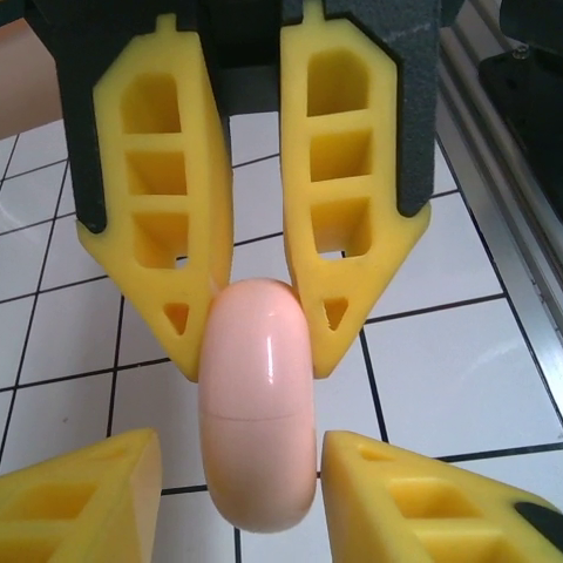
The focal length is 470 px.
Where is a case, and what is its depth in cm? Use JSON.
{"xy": [256, 400], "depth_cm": 7.7}
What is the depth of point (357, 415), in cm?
30.3
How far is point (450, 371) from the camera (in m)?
0.30
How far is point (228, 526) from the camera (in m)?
0.29
